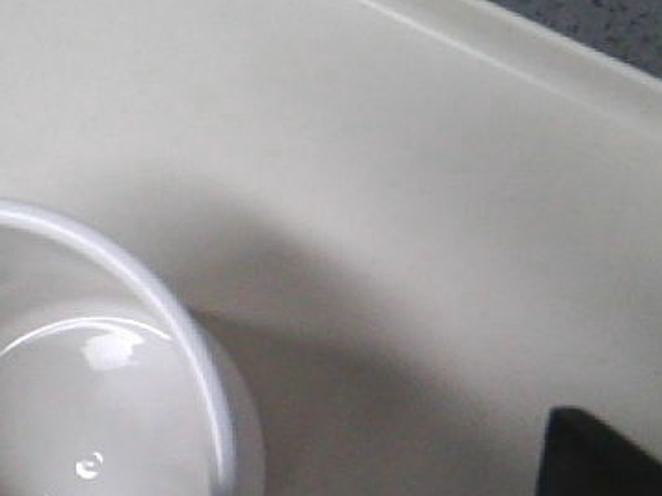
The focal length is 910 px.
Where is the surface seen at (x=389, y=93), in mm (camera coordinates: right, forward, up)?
(15, 236, 40)

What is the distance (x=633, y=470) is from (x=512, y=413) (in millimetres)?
122

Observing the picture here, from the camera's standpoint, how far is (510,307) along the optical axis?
22.5 centimetres

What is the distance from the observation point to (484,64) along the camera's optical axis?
236 millimetres

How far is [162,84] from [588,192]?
0.11m

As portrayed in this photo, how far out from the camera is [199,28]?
0.795 feet

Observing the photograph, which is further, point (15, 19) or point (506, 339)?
point (15, 19)

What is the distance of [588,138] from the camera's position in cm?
23.1

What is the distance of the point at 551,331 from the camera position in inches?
8.78

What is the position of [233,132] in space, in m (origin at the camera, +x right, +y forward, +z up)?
(-0.025, 0.236, 0.030)

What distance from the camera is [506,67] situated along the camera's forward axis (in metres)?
0.24

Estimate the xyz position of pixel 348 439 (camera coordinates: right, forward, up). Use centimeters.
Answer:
(0.4, 22.0, -4.6)

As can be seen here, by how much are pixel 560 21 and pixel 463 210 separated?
0.06 m

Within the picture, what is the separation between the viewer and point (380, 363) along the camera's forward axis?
223mm

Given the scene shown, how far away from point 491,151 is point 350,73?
4.1 centimetres

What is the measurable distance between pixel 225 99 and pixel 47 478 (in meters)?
0.11

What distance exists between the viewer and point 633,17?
0.24 metres

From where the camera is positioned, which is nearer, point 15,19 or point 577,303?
point 577,303

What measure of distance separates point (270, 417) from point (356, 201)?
5.8 cm

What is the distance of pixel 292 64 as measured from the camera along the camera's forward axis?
0.785ft
